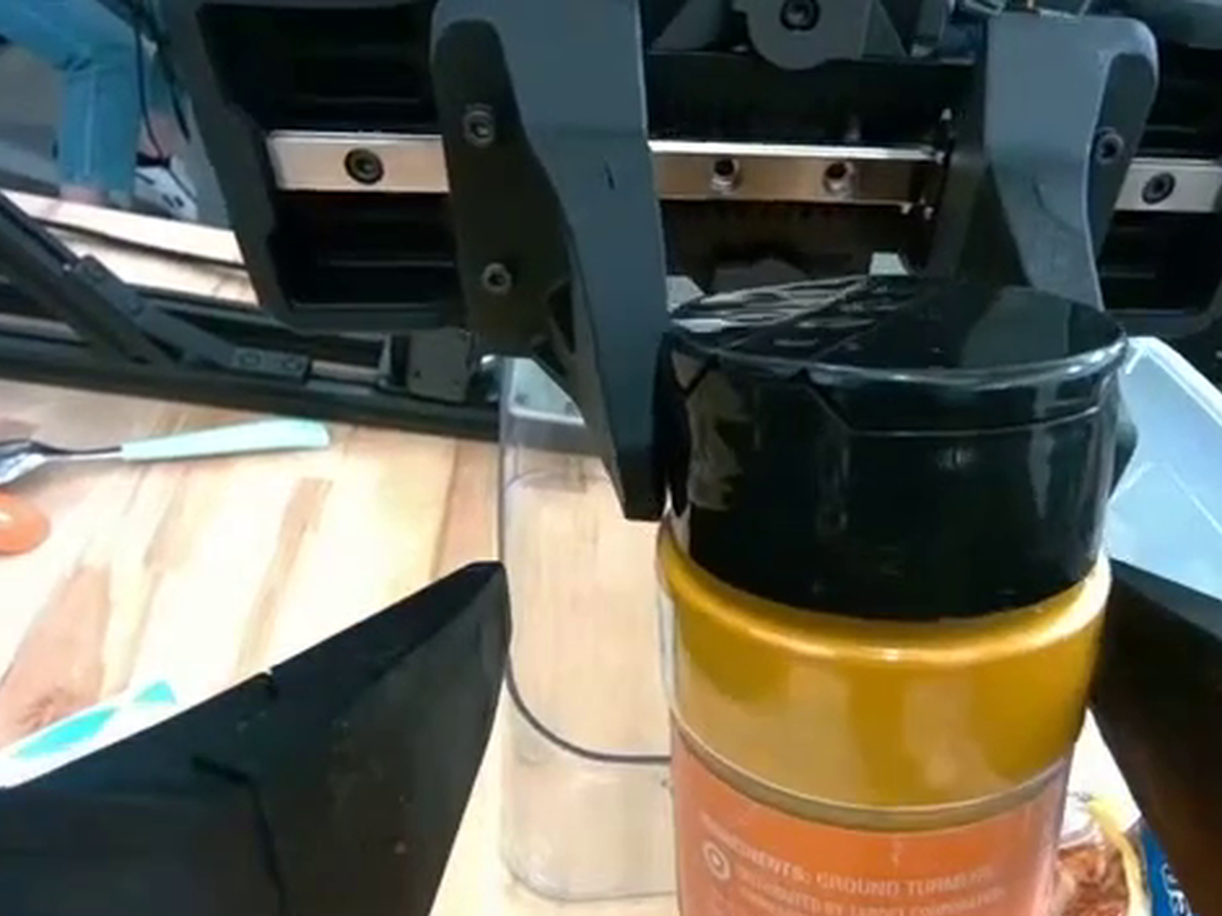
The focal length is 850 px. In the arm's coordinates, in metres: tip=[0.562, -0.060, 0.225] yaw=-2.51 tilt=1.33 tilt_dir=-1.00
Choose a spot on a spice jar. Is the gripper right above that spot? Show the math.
Spice jar: at (888, 598)
Where the gripper would land: (808, 603)
Gap right in the picture: about -0.003 m
Gap up in the picture: about -0.026 m
Picture right, in the arm's axes = (cos(yaw), sin(yaw)) = (cos(-2.51), sin(-2.51)) = (-0.807, -0.590)
Picture up, in the arm's axes = (-sin(yaw), cos(yaw)) = (0.590, -0.807)
Move = gap right * picture right + gap up * picture up = -0.003 * (-0.807, -0.590) + (-0.026) * (0.590, -0.807) = (-0.013, 0.023) m
New position = tip + move = (0.562, -0.060) + (-0.013, 0.023) = (0.549, -0.037) m
Distance to move = sqrt((-0.013)^2 + 0.023^2) = 0.026 m
Lined up (within 0.02 m)? 0.026 >= 0.02, so no
